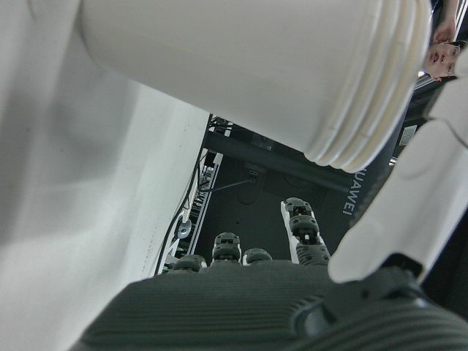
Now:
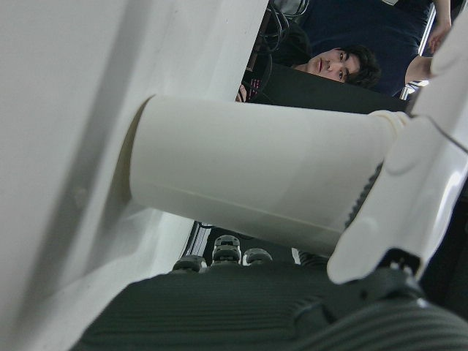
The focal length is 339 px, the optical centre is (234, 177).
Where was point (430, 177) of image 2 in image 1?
moved
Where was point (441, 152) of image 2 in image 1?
moved
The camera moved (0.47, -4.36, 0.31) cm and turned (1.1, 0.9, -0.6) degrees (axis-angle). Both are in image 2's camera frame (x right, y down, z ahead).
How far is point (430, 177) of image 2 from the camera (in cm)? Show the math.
Match in image 1: it moved, so can't triangulate
Depth by eye: about 8.4 cm
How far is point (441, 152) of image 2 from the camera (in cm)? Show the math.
Match in image 1: it moved, so can't triangulate
Depth by eye: about 8.3 cm
